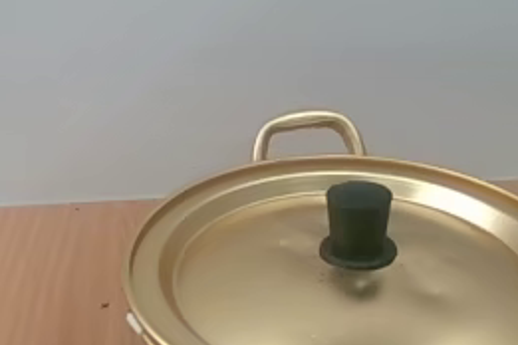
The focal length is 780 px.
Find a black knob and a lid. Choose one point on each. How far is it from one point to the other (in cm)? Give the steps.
Black knob: at (358, 207), depth ≈ 26.8 cm
Lid: at (306, 304), depth ≈ 26.5 cm
Difference across the image ≈ 3.8 cm
Depth difference = 26.8 - 26.5 = 0.3 cm
Straight-line distance = √(difference across the image² + depth difference²) = √(3.8² + 0.3²) = 3.8 cm
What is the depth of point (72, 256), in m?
0.442
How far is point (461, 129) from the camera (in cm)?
48.0
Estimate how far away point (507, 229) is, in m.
0.307
